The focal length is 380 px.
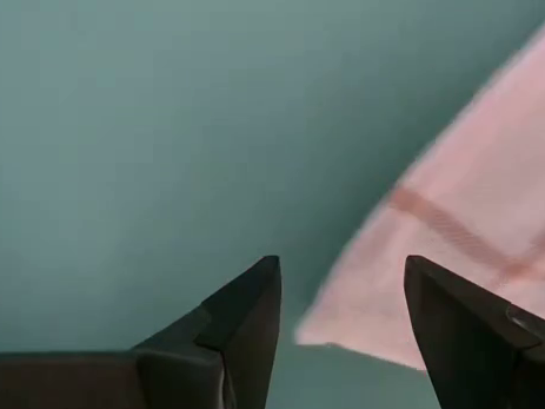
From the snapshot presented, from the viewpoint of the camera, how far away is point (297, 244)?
12.4 cm

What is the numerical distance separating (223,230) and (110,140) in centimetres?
4.5

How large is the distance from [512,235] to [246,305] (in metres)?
0.092

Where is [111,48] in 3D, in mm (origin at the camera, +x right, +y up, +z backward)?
(-46, 45, -115)

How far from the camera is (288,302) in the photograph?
5.19 inches

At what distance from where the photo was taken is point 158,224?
13.0cm

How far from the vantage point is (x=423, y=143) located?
4.27 inches

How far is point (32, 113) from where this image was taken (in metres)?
0.124

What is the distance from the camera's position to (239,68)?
0.110m

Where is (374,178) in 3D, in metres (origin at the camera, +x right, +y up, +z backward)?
(0.031, 0.008, -0.114)

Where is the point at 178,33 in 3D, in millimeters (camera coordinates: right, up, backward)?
(-26, 48, -111)

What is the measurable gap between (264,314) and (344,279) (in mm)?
49

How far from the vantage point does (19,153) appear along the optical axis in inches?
5.09

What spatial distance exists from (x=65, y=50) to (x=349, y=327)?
0.125 m

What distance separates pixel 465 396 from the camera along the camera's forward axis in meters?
0.070

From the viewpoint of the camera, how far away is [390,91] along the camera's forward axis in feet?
0.347

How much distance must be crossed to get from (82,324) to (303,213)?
0.306ft
